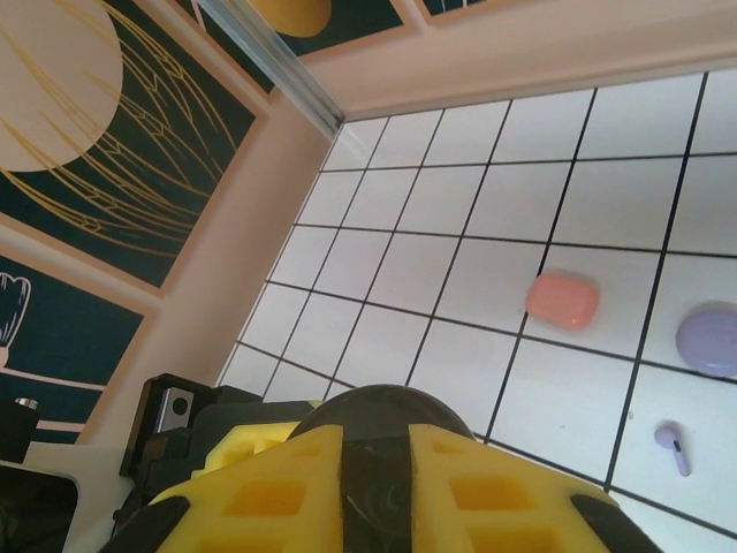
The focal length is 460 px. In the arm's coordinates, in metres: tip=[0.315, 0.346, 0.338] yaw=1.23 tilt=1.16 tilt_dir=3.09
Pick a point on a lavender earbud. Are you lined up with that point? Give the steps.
Lavender earbud: at (666, 434)
Spot straight below the gripper: (378, 449)
Offset right in the image: about 0.043 m
Offset up in the image: about 0.069 m
Image right, in the arm's axes = (cos(yaw), sin(yaw)) = (cos(1.23), sin(1.23)) = (0.334, 0.942)
Image up, in the arm's axes = (-sin(yaw), cos(yaw)) = (-0.942, 0.334)
Move = offset right * image right + offset up * image up = 0.043 * (0.334, 0.942) + 0.069 * (-0.942, 0.334) = (-0.051, 0.064) m
Goal = tip + move = (0.315, 0.346) + (-0.051, 0.064) = (0.264, 0.410) m
Distance to move = sqrt((-0.051)^2 + 0.064^2) = 0.082 m
Lined up (within 0.02 m)? 0.082 >= 0.02, so no
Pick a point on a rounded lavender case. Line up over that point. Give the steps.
Rounded lavender case: at (707, 333)
Spot straight below the gripper: (378, 449)
Offset right in the image: about 0.093 m
Offset up in the image: about 0.130 m
Image right, in the arm's axes = (cos(yaw), sin(yaw)) = (cos(1.23), sin(1.23)) = (0.334, 0.942)
Image up, in the arm's axes = (-sin(yaw), cos(yaw)) = (-0.942, 0.334)
Move = offset right * image right + offset up * image up = 0.093 * (0.334, 0.942) + 0.130 * (-0.942, 0.334) = (-0.091, 0.131) m
Goal = tip + move = (0.315, 0.346) + (-0.091, 0.131) = (0.224, 0.477) m
Distance to move = sqrt((-0.091)^2 + 0.131^2) = 0.160 m
Lined up before the move (within 0.02 m)? 0.160 >= 0.02, so no
